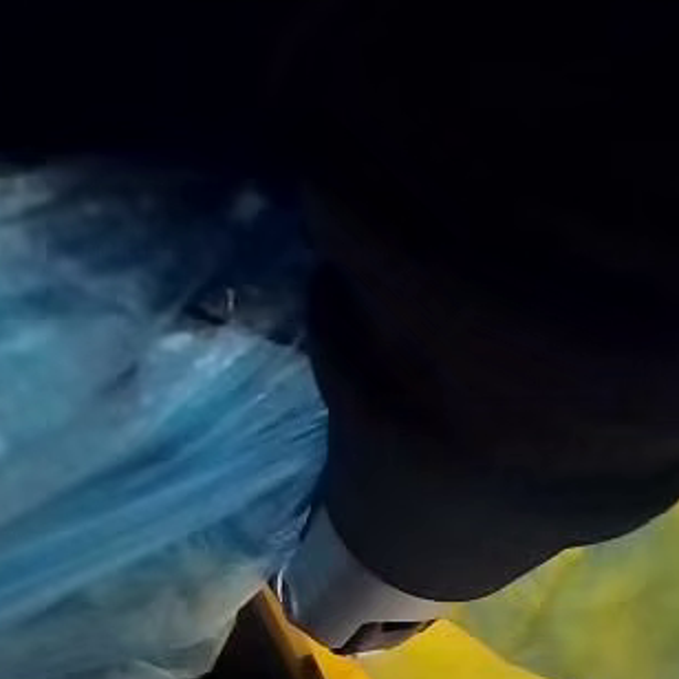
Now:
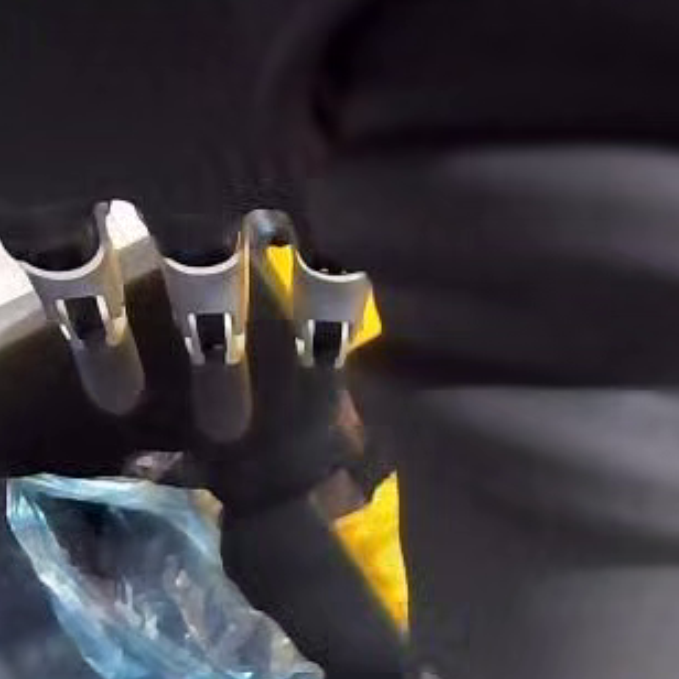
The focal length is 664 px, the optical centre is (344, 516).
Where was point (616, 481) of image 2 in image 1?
moved
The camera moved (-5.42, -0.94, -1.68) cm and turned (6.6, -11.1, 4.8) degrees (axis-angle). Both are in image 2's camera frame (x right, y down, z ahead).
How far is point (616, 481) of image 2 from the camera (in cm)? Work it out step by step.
Match in image 1: it moved, so can't triangulate
Depth by eye ≈ 6.2 cm
